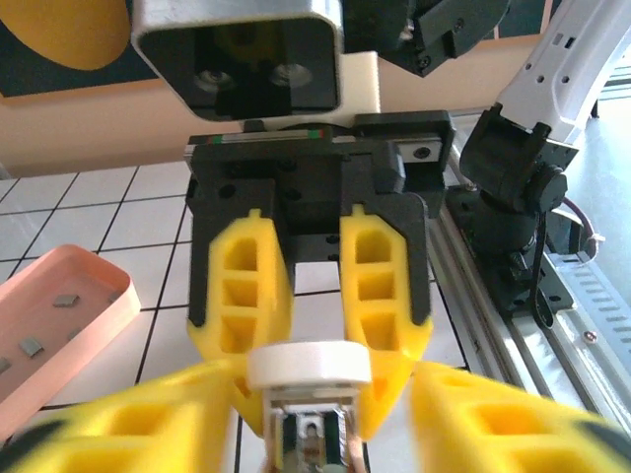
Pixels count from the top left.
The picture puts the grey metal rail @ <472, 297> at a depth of 39.3 cm.
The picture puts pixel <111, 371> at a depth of 36.8 cm.
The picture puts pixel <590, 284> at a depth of 39.0 cm.
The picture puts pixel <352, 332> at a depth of 11.0 cm.
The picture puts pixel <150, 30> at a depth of 7.9 cm.
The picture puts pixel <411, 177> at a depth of 15.3 cm.
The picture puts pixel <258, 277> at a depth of 11.6 cm.
